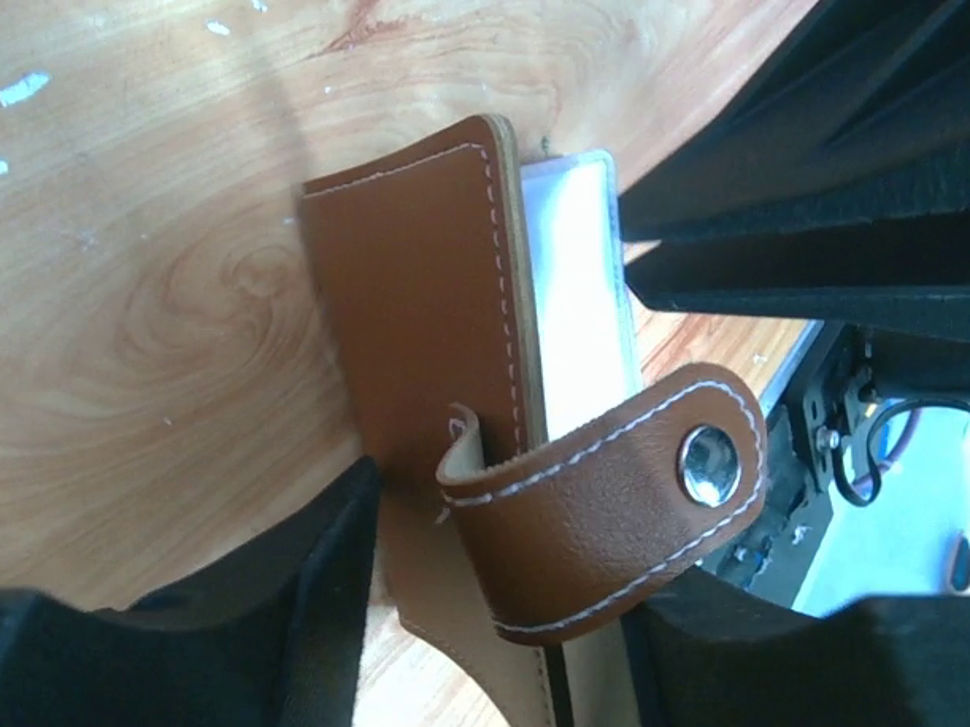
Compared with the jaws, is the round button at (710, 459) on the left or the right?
My answer: right.
